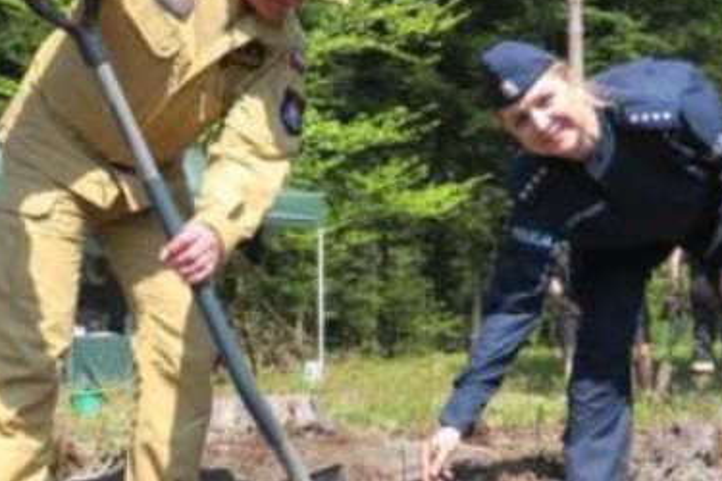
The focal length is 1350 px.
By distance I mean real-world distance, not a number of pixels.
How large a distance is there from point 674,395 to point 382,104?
52.2 ft

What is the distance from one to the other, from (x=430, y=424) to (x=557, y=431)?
1106 millimetres

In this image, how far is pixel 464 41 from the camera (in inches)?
930

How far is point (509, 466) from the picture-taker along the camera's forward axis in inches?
157

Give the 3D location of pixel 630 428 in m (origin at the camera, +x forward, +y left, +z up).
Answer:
(3.62, -0.73, -0.51)

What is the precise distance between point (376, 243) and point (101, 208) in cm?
2044

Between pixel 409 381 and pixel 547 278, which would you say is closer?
pixel 547 278

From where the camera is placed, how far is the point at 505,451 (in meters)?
4.58

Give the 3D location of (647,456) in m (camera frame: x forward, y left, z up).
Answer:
(3.91, -0.84, -0.63)

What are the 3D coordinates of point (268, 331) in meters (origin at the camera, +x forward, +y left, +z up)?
(15.85, 1.06, -1.06)

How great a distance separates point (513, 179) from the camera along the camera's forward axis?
11.1ft

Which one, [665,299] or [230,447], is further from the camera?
[665,299]

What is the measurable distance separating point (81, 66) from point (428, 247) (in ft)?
69.8

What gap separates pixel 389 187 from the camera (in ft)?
66.5

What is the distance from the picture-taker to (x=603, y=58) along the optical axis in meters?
24.7

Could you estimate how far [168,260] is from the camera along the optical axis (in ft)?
10.3

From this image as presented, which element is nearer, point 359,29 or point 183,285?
point 183,285

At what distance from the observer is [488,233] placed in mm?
24145

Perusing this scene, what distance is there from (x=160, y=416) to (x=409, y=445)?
5.42 ft

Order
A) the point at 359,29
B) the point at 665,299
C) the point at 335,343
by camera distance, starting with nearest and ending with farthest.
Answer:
the point at 665,299 < the point at 359,29 < the point at 335,343

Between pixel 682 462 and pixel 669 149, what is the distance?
2.51ft

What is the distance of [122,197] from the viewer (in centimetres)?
350

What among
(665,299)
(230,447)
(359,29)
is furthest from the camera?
(359,29)
